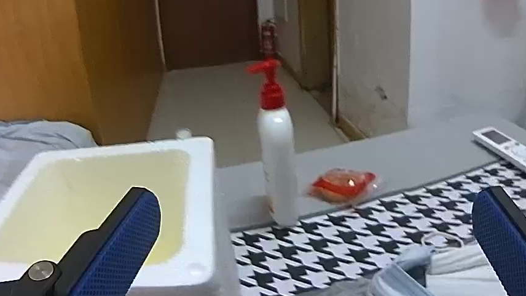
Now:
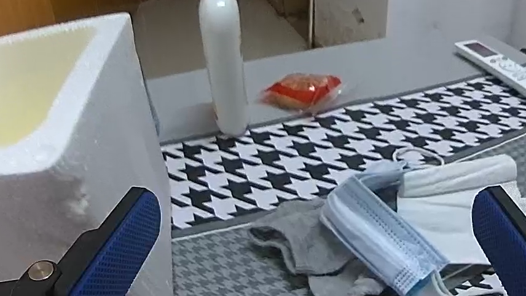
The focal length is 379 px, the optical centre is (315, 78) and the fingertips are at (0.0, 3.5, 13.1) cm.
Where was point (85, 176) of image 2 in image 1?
[221, 282]
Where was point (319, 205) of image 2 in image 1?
[364, 284]
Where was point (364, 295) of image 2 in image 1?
out of view
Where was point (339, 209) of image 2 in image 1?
[382, 287]
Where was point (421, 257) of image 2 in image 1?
out of view
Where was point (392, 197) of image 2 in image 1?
[422, 274]
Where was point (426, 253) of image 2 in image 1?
out of view
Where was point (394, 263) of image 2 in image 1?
out of view
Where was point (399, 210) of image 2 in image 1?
[428, 285]
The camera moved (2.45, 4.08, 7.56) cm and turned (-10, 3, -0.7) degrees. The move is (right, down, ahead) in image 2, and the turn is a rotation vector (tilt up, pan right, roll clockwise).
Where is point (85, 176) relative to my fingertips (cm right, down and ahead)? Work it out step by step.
Match in image 1: (221, 282)
Lens distortion: too large to triangulate
Depth by eye ≈ 12.3 cm
Right of the camera ≈ -8.8 cm
Down from the camera ≈ 3.8 cm
From the fingertips = (right, down, depth) - fingertips = (-8.8, 3.8, 12.3) - (0.0, 3.5, 13.1) = (-8.8, 0.3, -0.8) cm
Between the fingers? no
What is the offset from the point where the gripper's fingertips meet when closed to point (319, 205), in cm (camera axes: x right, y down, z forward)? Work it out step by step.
Match in image 1: (364, 284)
Lens distortion: too large to triangulate
Depth by eye ≈ 27.4 cm
Right of the camera ≈ 0.3 cm
Down from the camera ≈ 9.5 cm
From the fingertips = (right, down, depth) - fingertips = (0.3, 9.5, 27.4) - (0.0, 3.5, 13.1) = (0.3, 6.0, 14.3) cm
Between the fingers? no
